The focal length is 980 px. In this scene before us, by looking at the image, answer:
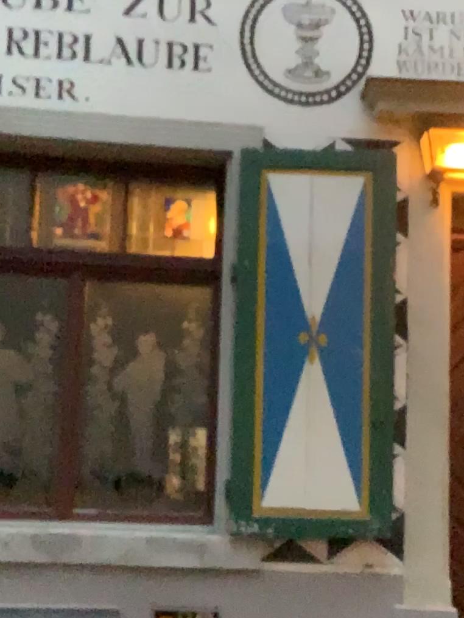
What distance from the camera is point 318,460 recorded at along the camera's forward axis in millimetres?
4647

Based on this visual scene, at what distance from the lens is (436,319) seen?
16.2 ft

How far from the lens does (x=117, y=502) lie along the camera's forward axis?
4.86 metres

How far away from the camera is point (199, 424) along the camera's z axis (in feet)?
16.3

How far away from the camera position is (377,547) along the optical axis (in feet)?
15.3

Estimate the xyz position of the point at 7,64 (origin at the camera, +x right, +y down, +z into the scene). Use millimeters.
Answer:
(-1134, -1240, 5057)

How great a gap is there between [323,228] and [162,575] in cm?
186

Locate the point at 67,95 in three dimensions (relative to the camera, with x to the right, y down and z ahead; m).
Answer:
(-0.82, -1.06, 4.94)

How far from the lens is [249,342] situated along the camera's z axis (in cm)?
476

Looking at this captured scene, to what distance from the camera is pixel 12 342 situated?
499 cm

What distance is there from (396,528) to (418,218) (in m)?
1.56

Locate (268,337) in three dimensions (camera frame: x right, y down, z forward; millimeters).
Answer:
(174, 139, 4719)

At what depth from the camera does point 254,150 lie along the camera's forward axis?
16.2ft

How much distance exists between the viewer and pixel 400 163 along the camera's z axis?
4956 mm
